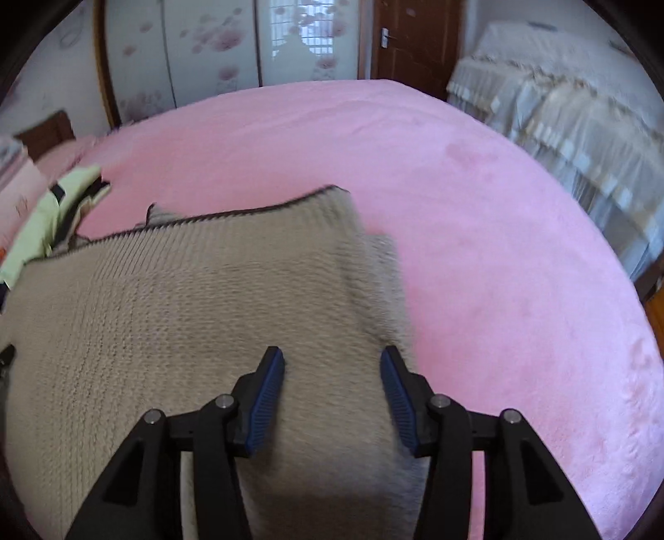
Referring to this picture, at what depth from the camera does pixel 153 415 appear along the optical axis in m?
0.06

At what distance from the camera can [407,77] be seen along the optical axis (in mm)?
1749

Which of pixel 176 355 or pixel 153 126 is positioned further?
pixel 153 126

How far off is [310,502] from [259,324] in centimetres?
9.1

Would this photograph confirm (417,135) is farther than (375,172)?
Yes

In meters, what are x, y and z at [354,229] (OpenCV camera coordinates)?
(0.014, -0.038, 0.167)

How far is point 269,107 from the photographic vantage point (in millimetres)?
539

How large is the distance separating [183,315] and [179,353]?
0.02 metres

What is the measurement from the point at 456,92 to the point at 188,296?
5.663 feet

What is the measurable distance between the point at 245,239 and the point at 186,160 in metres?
0.30

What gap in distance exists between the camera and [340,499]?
0.258ft

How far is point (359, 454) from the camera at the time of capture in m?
0.09

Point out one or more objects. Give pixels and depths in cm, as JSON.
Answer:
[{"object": "sweater", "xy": [186, 290], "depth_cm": 14.0}]

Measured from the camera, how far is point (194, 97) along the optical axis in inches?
50.87

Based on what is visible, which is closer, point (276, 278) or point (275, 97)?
point (276, 278)

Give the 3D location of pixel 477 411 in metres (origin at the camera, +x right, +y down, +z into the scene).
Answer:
(0.079, 0.068, 0.110)

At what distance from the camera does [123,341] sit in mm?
116

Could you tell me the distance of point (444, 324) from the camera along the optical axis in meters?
0.14
